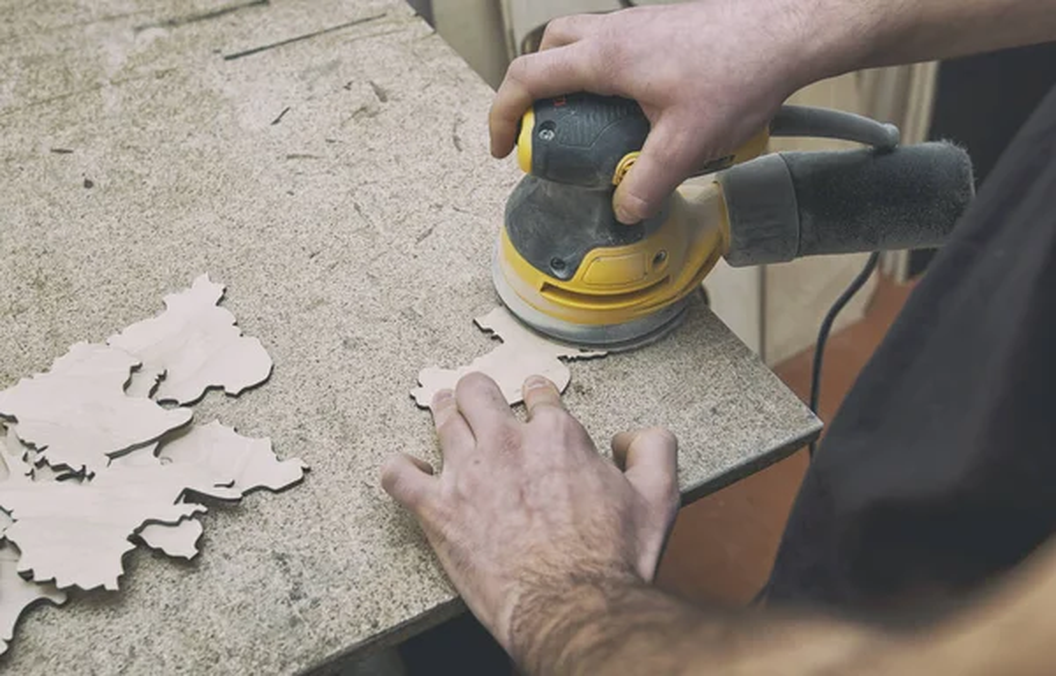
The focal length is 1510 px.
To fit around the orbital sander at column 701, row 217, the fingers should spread 5.2 in.
